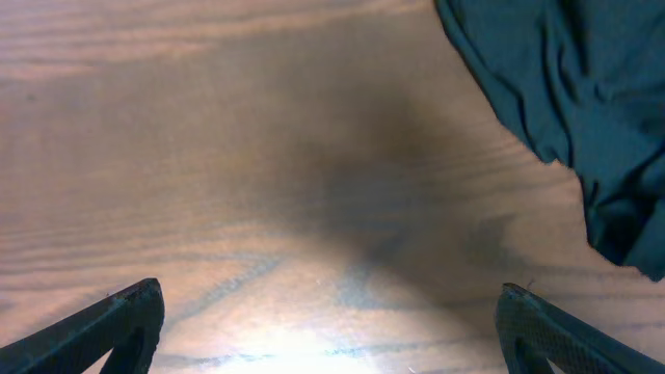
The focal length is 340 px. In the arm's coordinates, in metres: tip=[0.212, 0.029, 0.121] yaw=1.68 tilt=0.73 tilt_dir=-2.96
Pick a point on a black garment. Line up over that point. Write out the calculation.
Black garment: pixel (564, 57)
Where the gripper would land: (343, 298)
Gap right in the picture ~ 0.152 m
Gap up in the picture ~ 0.156 m
Picture right, in the arm's axes = (cos(yaw), sin(yaw)) = (cos(1.68), sin(1.68)) = (-0.109, 0.994)
Picture up, in the arm's axes = (-sin(yaw), cos(yaw)) = (-0.994, -0.109)
Move = gap right * picture right + gap up * picture up = 0.152 * (-0.109, 0.994) + 0.156 * (-0.994, -0.109) = (-0.172, 0.134) m
Goal = tip + move = (0.212, 0.029) + (-0.172, 0.134) = (0.040, 0.163) m
Length of the move = sqrt((-0.172)**2 + 0.134**2) = 0.218 m
Lined up before moving (within 0.02 m)? 0.218 >= 0.02, so no
